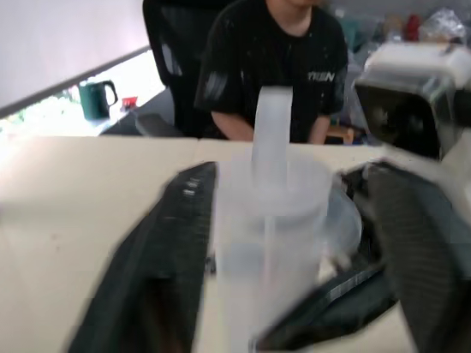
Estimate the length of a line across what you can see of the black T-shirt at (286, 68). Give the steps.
Physical size ≈ 41.1 cm
Endpoints: (207, 42), (342, 87)
Size in the image = √((342 − 207)² + (87 − 42)²) = 142 px
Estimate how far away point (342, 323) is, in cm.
10.2
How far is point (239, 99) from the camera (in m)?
0.893
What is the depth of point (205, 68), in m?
0.882
